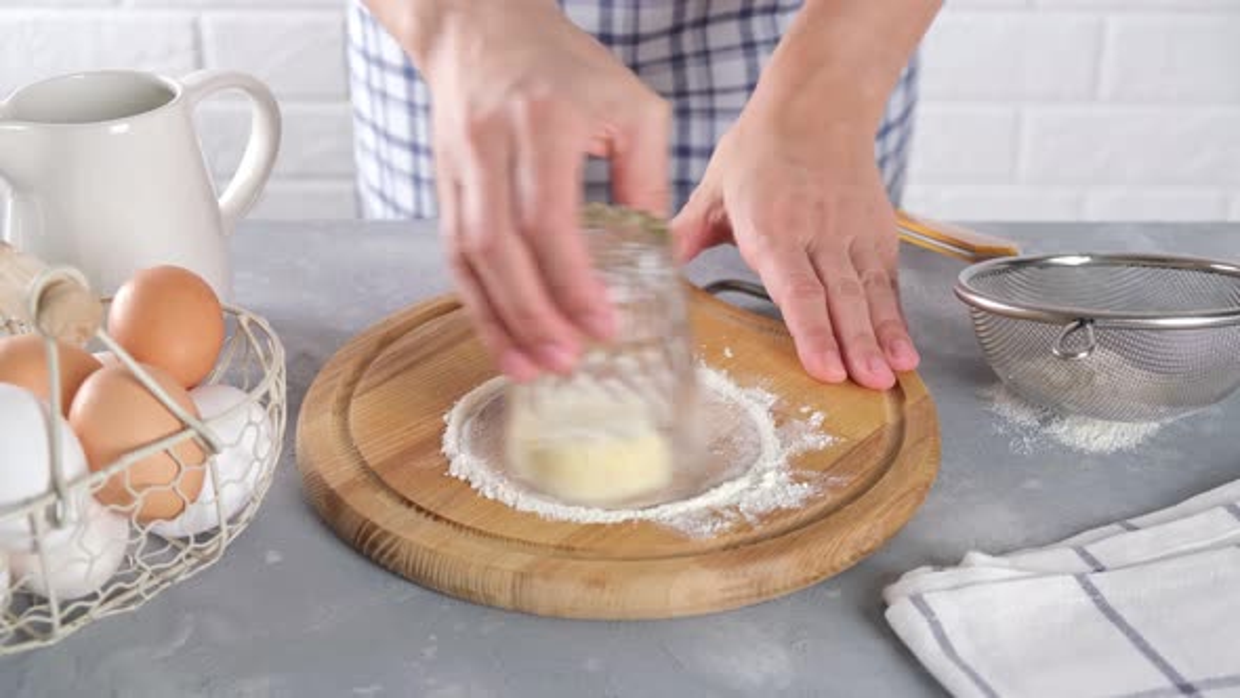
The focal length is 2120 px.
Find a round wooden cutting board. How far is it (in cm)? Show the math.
Pixel: (593, 560)
Endpoints: (297, 459), (927, 490)
Apparent size = √((927 − 297)² + (490 − 459)²) = 631 px
Physical size ≈ 24.7 cm
Distance = focal length × physical size ÷ apparent size = 2120 × 24.7 ÷ 631 = 83.0 cm
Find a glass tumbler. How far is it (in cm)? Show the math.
Pixel: (616, 385)
Endpoints: (591, 505), (652, 219)
Apparent size = √((652 − 591)² + (505 − 219)²) = 292 px
Physical size ≈ 11.8 cm
Distance = focal length × physical size ÷ apparent size = 2120 × 11.8 ÷ 292 = 85.7 cm
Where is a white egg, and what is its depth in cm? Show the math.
Pixel: (228, 461)
Endpoints: (200, 532), (244, 394)
Apparent size = √((244 − 200)² + (532 − 394)²) = 145 px
Physical size ≈ 5.5 cm
Distance = focal length × physical size ÷ apparent size = 2120 × 5.5 ÷ 145 = 80.4 cm
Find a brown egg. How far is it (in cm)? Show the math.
Pixel: (129, 429)
Endpoints: (97, 371), (177, 514)
Apparent size = √((177 − 97)² + (514 − 371)²) = 164 px
Physical size ≈ 5.8 cm
Distance = focal length × physical size ÷ apparent size = 2120 × 5.8 ÷ 164 = 75.0 cm
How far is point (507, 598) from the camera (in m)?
0.78
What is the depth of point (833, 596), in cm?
79.9
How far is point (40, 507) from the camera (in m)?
0.71
